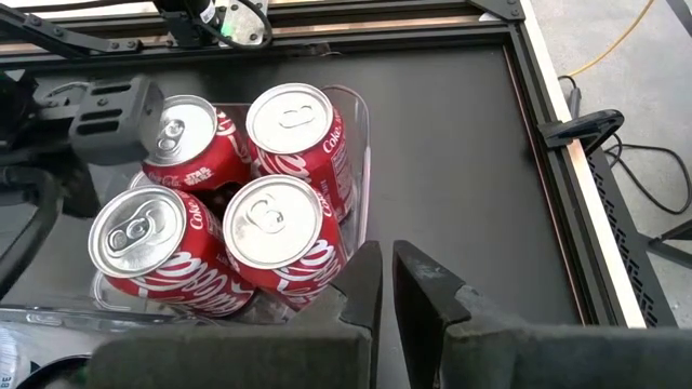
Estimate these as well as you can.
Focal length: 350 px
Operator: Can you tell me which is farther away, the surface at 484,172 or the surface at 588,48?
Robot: the surface at 588,48
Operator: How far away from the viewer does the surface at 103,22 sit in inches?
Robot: about 17.1 inches
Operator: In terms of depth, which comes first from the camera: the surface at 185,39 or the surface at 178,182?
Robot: the surface at 178,182
